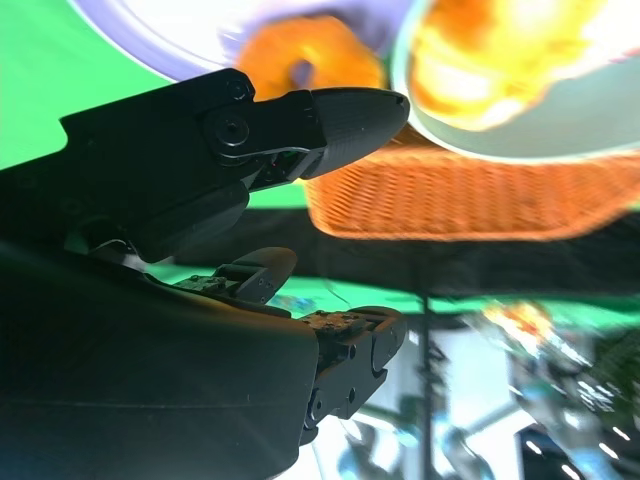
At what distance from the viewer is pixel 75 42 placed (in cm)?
27.9

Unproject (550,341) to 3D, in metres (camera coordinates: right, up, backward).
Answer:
(0.520, -0.237, -0.890)

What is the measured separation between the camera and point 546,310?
0.896m

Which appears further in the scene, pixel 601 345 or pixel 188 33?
pixel 601 345

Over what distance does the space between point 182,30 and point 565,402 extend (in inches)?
46.71

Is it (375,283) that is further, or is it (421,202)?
(375,283)

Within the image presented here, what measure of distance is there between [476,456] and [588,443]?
2.074ft

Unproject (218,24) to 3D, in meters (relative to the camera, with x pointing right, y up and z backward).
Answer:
(-0.071, 0.142, -0.254)

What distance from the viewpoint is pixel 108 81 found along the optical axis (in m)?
0.317

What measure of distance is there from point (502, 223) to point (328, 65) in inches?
10.89

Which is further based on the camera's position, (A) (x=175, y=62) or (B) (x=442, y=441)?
(B) (x=442, y=441)

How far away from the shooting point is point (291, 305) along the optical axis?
98.8cm

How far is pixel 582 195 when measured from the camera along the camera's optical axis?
0.402 meters

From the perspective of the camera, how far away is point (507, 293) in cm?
88.4

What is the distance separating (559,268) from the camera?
2.886 ft

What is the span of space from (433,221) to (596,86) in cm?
19.8

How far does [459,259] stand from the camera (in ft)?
2.974
